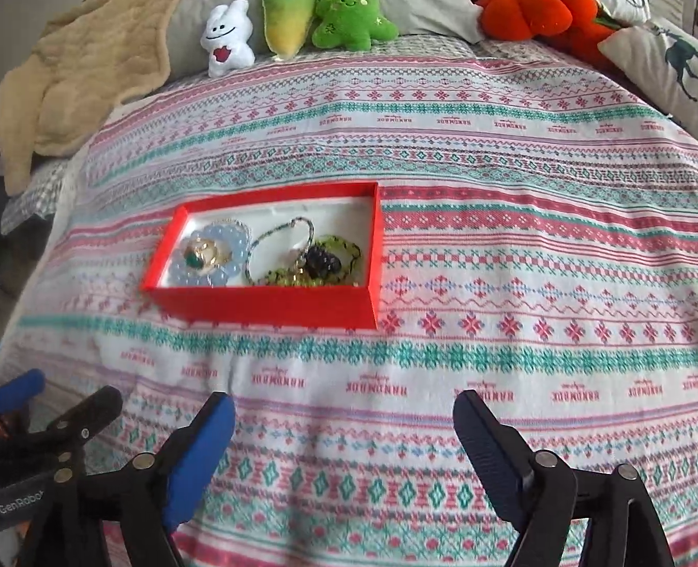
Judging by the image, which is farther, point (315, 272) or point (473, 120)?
point (473, 120)

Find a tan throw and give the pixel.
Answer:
[89,71]

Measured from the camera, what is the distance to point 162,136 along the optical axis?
43.3 centimetres

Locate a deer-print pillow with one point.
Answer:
[679, 71]

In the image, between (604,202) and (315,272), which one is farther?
(604,202)

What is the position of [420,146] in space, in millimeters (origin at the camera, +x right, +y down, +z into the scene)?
(79, -155, 328)

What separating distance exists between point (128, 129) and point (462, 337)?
66.9 cm

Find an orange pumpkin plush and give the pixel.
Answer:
(537, 8)

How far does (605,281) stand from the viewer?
211 mm

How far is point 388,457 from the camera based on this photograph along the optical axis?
177 millimetres

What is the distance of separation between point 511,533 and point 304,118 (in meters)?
0.471

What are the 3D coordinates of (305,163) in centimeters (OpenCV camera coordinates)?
(-4.5, -12.6, 31.3)

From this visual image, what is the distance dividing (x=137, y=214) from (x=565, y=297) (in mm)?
475

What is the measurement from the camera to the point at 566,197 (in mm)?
259

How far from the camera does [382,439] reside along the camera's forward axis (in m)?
0.184

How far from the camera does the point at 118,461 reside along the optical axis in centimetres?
17.8

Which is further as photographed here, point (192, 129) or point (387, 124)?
point (192, 129)

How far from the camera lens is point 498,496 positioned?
6.5 centimetres

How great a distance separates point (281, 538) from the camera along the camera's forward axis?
151mm

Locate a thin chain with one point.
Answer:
(286,231)

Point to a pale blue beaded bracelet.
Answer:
[219,269]

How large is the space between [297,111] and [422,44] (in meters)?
0.374
